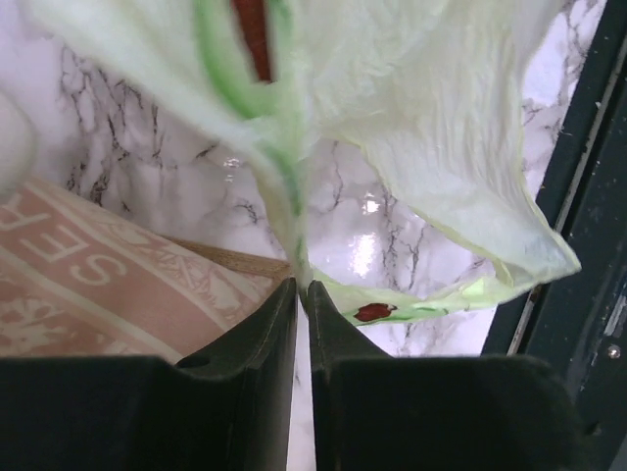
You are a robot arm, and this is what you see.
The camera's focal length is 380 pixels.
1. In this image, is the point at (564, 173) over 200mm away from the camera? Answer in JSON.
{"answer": true}
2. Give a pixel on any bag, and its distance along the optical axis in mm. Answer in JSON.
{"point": [431, 127], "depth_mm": 257}
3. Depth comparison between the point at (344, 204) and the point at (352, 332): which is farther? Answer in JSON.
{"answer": "point at (344, 204)"}
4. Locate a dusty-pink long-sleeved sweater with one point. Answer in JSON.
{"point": null}
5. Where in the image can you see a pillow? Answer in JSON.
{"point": null}
